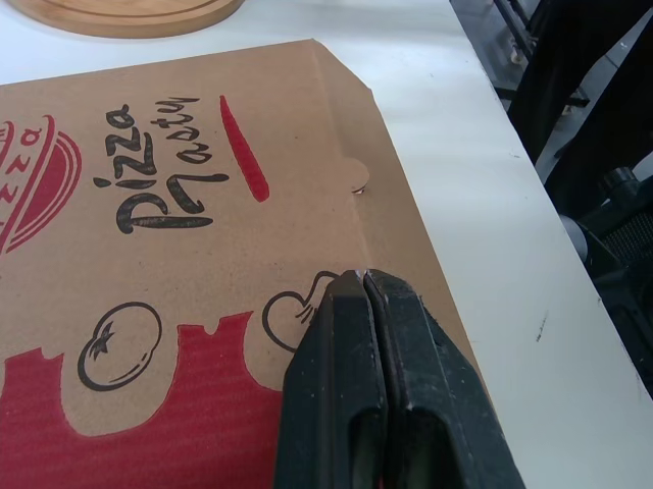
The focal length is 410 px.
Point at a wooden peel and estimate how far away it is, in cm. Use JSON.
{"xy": [94, 17], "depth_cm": 29.0}
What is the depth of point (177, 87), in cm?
16.3
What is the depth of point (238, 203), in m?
0.13
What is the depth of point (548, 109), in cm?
101.7
